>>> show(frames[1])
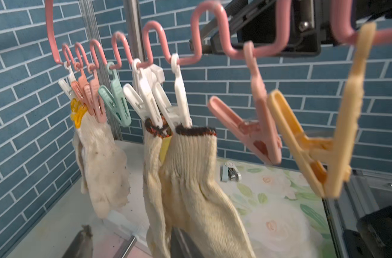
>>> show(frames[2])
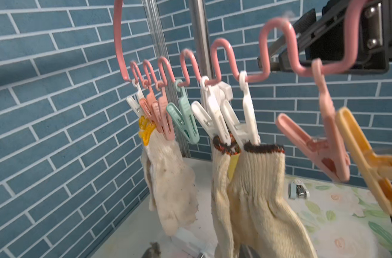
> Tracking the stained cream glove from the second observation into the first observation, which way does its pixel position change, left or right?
left
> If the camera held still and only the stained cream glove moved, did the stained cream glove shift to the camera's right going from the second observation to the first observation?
no
